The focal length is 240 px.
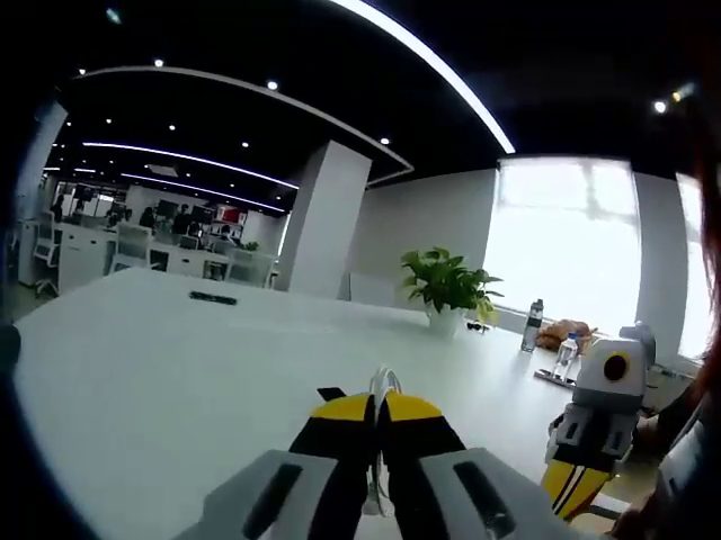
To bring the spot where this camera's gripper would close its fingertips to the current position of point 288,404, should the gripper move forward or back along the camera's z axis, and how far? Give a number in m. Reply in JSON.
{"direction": "forward", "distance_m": 0.123}

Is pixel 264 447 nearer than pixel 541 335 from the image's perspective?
Yes

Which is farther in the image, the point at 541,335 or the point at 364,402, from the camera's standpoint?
the point at 541,335

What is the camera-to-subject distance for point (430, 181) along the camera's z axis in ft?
10.255

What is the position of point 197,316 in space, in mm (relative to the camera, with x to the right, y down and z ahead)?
(-385, 69, 422)

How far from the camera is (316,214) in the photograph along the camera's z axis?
109.54 inches

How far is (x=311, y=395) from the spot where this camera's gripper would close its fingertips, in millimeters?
200

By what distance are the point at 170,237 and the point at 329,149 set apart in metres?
2.851

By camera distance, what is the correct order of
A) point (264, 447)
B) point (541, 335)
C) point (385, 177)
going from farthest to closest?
1. point (385, 177)
2. point (541, 335)
3. point (264, 447)

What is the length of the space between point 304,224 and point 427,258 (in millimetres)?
2086

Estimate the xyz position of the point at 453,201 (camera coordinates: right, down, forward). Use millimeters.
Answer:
(1049, -1071, 2787)

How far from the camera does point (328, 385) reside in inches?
12.81

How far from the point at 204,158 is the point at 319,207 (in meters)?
3.377

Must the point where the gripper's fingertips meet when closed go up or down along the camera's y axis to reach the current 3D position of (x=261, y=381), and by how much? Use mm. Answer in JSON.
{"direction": "down", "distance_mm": 80}

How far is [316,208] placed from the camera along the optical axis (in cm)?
277.0

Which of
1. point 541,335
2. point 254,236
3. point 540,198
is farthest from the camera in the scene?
point 254,236

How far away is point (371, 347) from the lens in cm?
57.0

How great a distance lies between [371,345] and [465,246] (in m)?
2.351

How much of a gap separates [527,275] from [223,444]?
2539mm

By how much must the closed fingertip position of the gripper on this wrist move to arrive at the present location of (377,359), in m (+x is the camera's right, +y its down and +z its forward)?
(0.016, 0.108, 0.368)

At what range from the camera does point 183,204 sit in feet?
13.890

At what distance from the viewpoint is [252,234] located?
5293 millimetres

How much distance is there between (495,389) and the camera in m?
0.416

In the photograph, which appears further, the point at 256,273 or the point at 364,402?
the point at 256,273

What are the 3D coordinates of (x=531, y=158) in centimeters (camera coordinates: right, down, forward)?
(177.0, -141.5, 191.0)

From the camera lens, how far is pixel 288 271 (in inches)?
110.97

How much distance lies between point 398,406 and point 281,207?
18.719 feet
